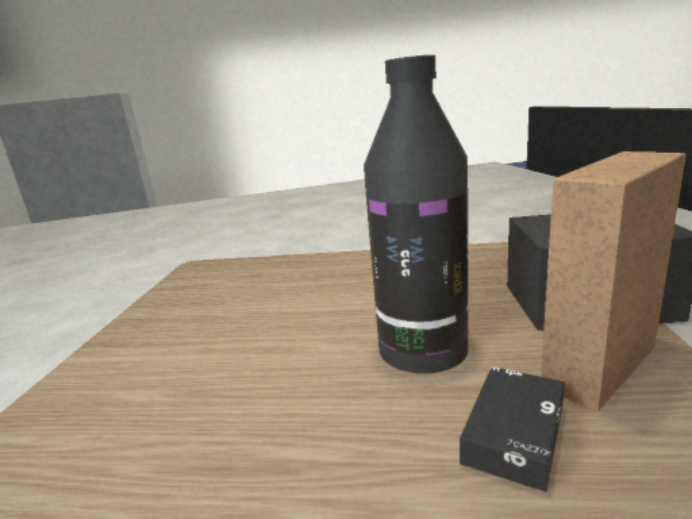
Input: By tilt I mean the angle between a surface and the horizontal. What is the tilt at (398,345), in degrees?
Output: 89
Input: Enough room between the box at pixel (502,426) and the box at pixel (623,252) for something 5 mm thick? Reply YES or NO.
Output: YES
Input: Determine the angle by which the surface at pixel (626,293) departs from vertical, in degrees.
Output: 0
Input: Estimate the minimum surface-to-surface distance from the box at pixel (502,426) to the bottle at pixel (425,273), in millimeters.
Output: 32
